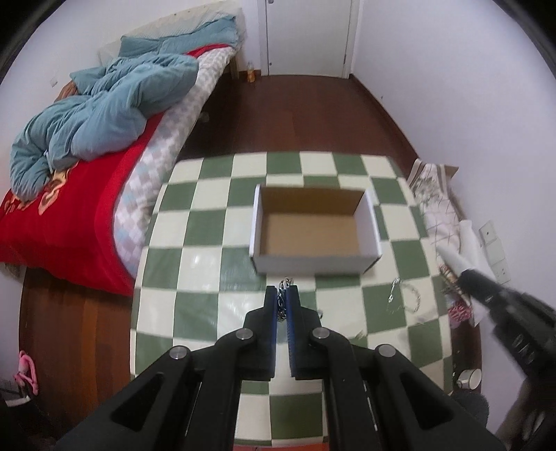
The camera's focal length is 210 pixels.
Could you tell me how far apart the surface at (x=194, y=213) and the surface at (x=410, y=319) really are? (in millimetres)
About 441 mm
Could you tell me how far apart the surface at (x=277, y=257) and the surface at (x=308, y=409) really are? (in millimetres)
About 232 mm
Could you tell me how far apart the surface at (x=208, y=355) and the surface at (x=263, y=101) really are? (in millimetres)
About 1776 mm
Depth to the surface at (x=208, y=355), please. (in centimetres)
About 6.4 cm
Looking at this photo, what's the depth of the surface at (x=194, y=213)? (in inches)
About 15.4 in
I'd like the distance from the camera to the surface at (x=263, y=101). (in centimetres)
About 144.8 cm
